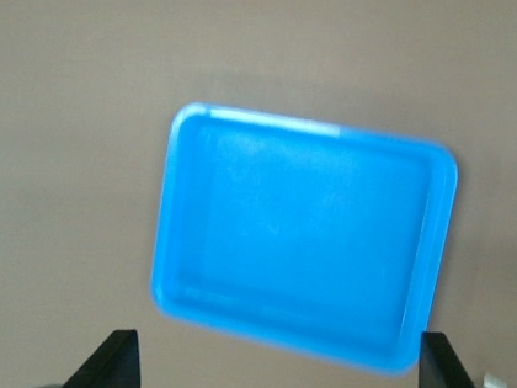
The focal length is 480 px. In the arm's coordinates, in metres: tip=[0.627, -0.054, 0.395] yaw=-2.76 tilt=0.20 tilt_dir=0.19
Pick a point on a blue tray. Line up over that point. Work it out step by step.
Blue tray: pixel (303, 228)
Spot straight below the gripper: (368, 214)
Error right in the picture: about -0.078 m
Error up in the picture: about -0.018 m
Picture right, in the arm's axes = (cos(yaw), sin(yaw)) = (cos(-2.76), sin(-2.76)) = (-0.928, -0.372)
Picture up, in the arm's axes = (-sin(yaw), cos(yaw)) = (0.372, -0.928)
Move = error right * picture right + error up * picture up = -0.078 * (-0.928, -0.372) + (-0.018) * (0.372, -0.928) = (0.066, 0.046) m
New position = tip + move = (0.627, -0.054) + (0.066, 0.046) = (0.693, -0.008) m
Length of the move = sqrt(0.066^2 + 0.046^2) = 0.080 m
Lined up to begin with (within 0.02 m)? 0.080 >= 0.02, so no
